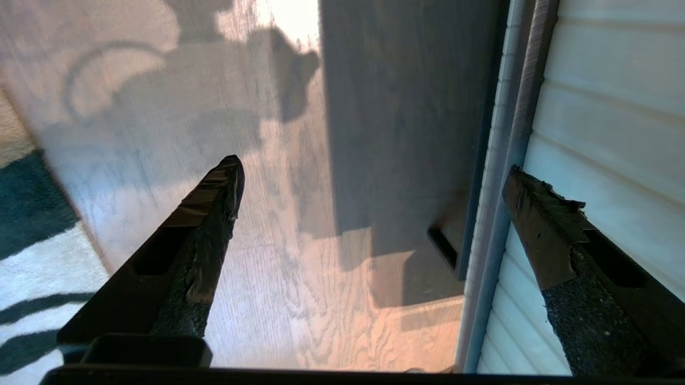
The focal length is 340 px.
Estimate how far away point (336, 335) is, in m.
0.591
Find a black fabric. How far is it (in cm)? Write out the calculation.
Pixel: (36, 212)
Endpoints: (5, 167), (39, 240)
Size in the image = sqrt((39 - 5)**2 + (240 - 167)**2) = 81 px
Actual size ~ 9.0 cm
Depth = focal length * actual size / size in the image = 340 * 9.0 / 81 = 37.8 cm
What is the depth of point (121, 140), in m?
0.367
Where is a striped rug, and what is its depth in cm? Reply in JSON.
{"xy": [53, 274], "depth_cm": 41.7}
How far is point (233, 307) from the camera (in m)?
0.510
